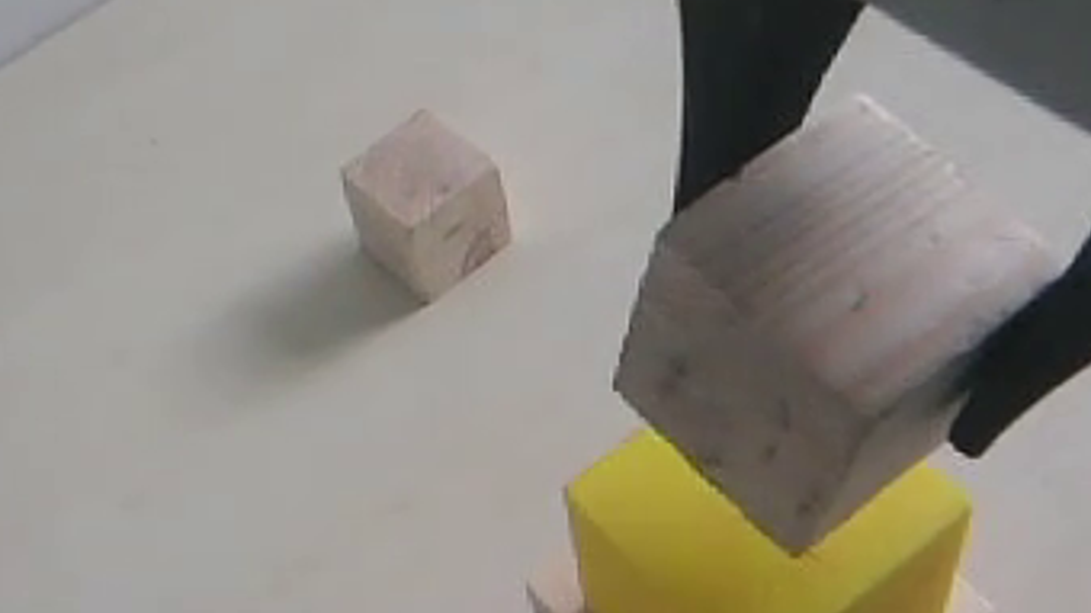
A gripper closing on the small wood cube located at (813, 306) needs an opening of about 6.3 cm.
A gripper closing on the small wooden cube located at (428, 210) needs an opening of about 5.2 cm.
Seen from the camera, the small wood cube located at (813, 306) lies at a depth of 24.1 cm.
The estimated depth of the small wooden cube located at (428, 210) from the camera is 51.2 cm.
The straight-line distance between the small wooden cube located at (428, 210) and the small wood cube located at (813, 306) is 28.6 cm.
